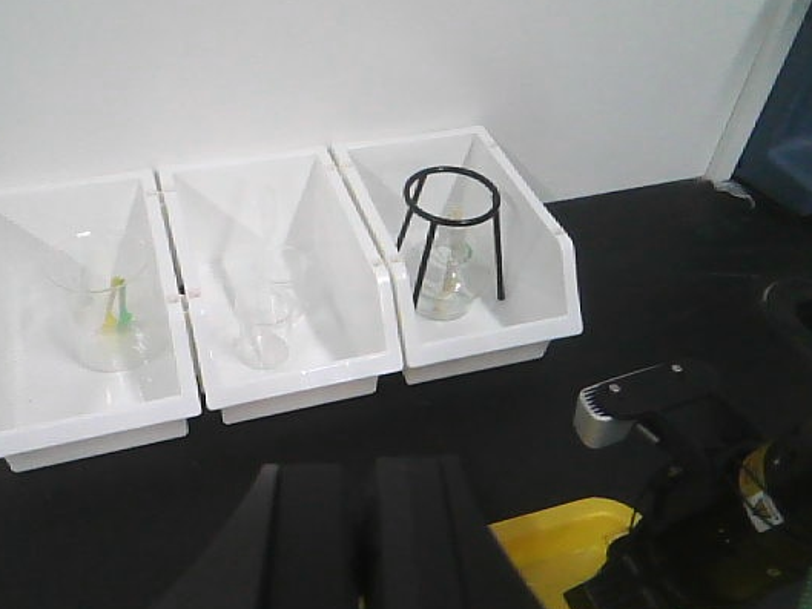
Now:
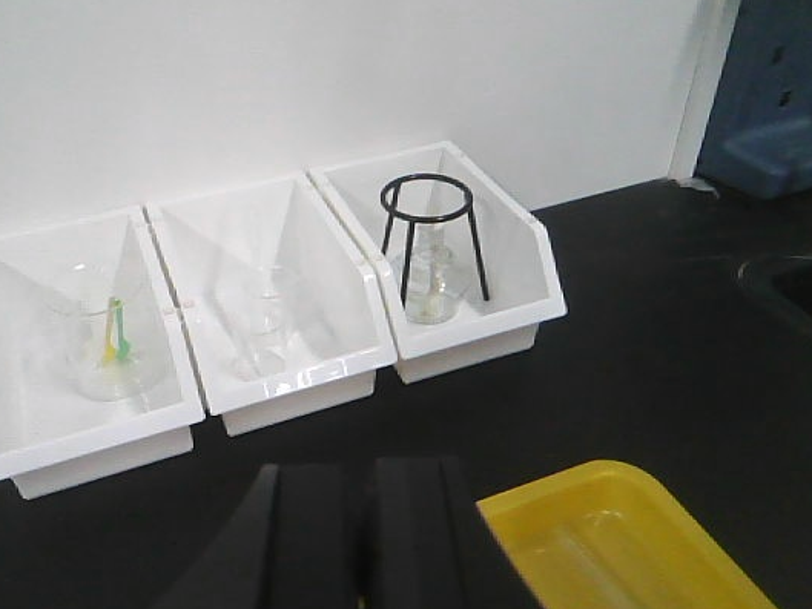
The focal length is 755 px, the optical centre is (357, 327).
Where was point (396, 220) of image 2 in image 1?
[416, 217]
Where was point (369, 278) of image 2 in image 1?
[382, 280]
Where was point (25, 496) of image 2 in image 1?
[16, 470]
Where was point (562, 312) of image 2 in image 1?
[578, 330]
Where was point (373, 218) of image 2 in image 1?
[393, 199]
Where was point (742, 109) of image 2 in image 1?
[792, 116]
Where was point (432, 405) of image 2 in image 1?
[433, 411]
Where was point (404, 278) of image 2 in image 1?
[419, 275]
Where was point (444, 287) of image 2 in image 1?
[459, 287]
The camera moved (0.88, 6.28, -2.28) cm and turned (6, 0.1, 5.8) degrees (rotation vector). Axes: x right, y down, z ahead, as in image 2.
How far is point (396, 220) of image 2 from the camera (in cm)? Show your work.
Match in image 1: (416, 217)
Lens distortion: small
Without the rotation = (416, 217) rotated by (-6, -0.1, -5.8) degrees = (407, 291)
Shift in y = 291 - 220 = 71 px
Pixels from centre = 291 - 327 = -36 px
Depth = (focal length * move down - pixels from centre * move ahead) / shift = (755 * 6.28 - (-36) * (-2.28)) / 71 = (4741.4 - 82.08) / 71 = 4659.32 / 71 = 65.6 cm
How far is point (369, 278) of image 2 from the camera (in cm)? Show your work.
Match in image 1: (382, 280)
Lens distortion: small
Without the rotation = (382, 280) rotated by (-6, -0.1, -5.8) degrees = (380, 357)
Shift in y = 357 - 278 = 79 px
Pixels from centre = 357 - 327 = 30 px
Depth = (focal length * move down - pixels from centre * move ahead) / shift = (755 * 6.28 - 30 * (-2.28)) / 79 = (4741.4 - (-68.4)) / 79 = 4809.8 / 79 = 60.9 cm
